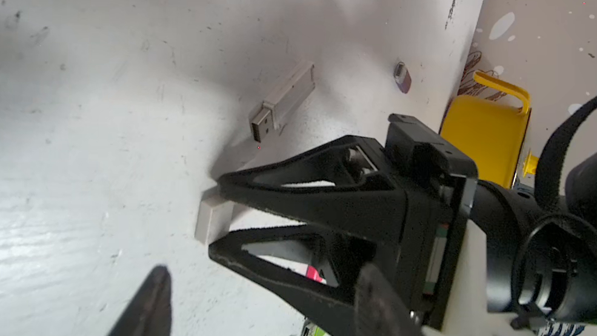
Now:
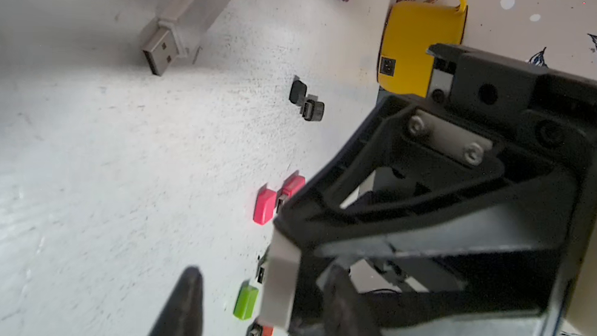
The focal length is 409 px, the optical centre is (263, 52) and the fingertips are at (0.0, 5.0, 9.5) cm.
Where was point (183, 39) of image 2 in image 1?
[277, 117]
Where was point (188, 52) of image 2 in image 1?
[279, 127]
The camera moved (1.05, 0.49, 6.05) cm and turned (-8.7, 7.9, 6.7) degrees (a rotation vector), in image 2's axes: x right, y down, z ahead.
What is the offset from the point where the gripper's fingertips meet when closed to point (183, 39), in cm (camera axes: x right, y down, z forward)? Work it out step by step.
In image 1: (277, 117)
Lens distortion: small
With the camera's turn undone = (277, 117) rotated by (8.7, -7.9, -6.7) degrees = (224, 56)
Shift in x = 224 − 183 = 41 px
Pixels from centre = 224 − 263 = -39 px
Depth = (focal length × move right − pixels from centre × move ahead) ÷ shift = (409 × 1.05 − (-39) × 6.05) ÷ 41 = (429.45 − (-235.95)) ÷ 41 = 665.4 ÷ 41 = 16.2 cm
Right of the camera = (x − centre x) × depth ÷ focal length = (183 − 263) × 16.2 ÷ 409 = -3.2 cm
Down from the camera = (y − centre y) × depth ÷ focal length = (39 − 52) × 16.2 ÷ 409 = -0.5 cm
From the fingertips = (right, down, depth) − fingertips = (-3.2, -0.5, 16.2) − (0.0, 5.0, 9.5) = (-3.2, -5.5, 6.7) cm
Between the fingers? no
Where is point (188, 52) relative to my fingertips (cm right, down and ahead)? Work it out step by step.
In image 1: (279, 127)
Lens distortion: small
With the camera's turn undone = (279, 127) rotated by (8.7, -7.9, -6.7) degrees = (228, 65)
Shift in x = 228 − 188 = 40 px
Pixels from centre = 228 − 263 = -35 px
Depth = (focal length × move right − pixels from centre × move ahead) ÷ shift = (409 × 1.05 − (-35) × 6.05) ÷ 40 = (429.45 − (-211.75)) ÷ 40 = 641.2 ÷ 40 = 16.0 cm
Right of the camera = (x − centre x) × depth ÷ focal length = (188 − 263) × 16.0 ÷ 409 = -2.9 cm
Down from the camera = (y − centre y) × depth ÷ focal length = (52 − 52) × 16.0 ÷ 409 = 0.0 cm
From the fingertips = (right, down, depth) − fingertips = (-2.9, 0.0, 16.0) − (0.0, 5.0, 9.5) = (-2.9, -5.0, 6.5) cm
Between the fingers? no
